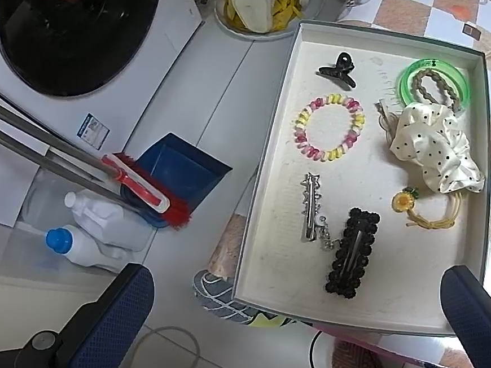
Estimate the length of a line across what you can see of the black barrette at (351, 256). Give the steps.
Actual size ≈ 8.0 cm
Endpoints: (339, 294), (366, 211)
Apparent size = √((366 − 339)² + (294 − 211)²) = 87 px
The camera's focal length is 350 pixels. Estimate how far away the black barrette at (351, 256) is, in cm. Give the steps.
Depth = focal length × actual size / apparent size = 350 × 8.0 / 87 = 32.2 cm
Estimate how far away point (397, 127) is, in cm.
34.2
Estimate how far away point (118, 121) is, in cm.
90.7
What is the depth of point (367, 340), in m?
0.28
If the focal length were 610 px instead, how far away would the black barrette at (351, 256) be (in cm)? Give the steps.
Depth = focal length × actual size / apparent size = 610 × 8.0 / 87 = 56.1 cm
